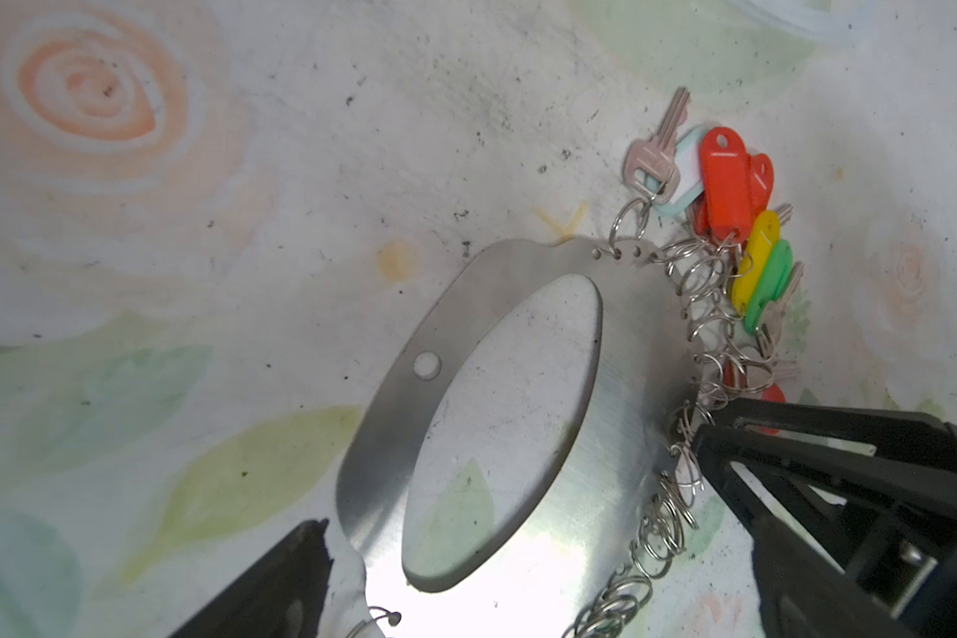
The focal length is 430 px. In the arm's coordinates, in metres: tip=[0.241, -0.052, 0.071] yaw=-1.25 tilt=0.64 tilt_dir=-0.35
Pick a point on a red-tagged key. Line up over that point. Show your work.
Red-tagged key: at (723, 153)
Where the gripper would land: (462, 461)
Gap right in the picture ≈ 0.114 m
Gap up in the picture ≈ 0.113 m
Picture right, in the arm's axes = (cos(yaw), sin(yaw)) = (cos(-1.25), sin(-1.25)) = (0.315, -0.949)
Picture up, in the arm's axes = (-sin(yaw), cos(yaw)) = (0.949, 0.315)
Move = gap right × picture right + gap up × picture up = 0.114 × (0.315, -0.949) + 0.113 × (0.949, 0.315) = (0.143, -0.073) m
New position = tip + move = (0.241, -0.052) + (0.143, -0.073) = (0.384, -0.125) m
Distance to move = √(0.143² + (-0.073)²) = 0.161 m
Lined up already (within 0.02 m)? 0.161 ≥ 0.02, so no
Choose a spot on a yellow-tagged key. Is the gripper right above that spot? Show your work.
Yellow-tagged key: at (766, 228)
Where the gripper would land: (462, 461)
Gap right in the picture ≈ 0.142 m
Gap up in the picture ≈ 0.084 m
Picture right, in the arm's axes = (cos(yaw), sin(yaw)) = (cos(-1.25), sin(-1.25)) = (0.315, -0.949)
Picture up, in the arm's axes = (-sin(yaw), cos(yaw)) = (0.949, 0.315)
Move = gap right × picture right + gap up × picture up = 0.142 × (0.315, -0.949) + 0.084 × (0.949, 0.315) = (0.124, -0.108) m
New position = tip + move = (0.241, -0.052) + (0.124, -0.108) = (0.365, -0.160) m
Distance to move = √(0.124² + (-0.108)²) = 0.164 m
Lined up (within 0.02 m)? 0.164 ≥ 0.02, so no
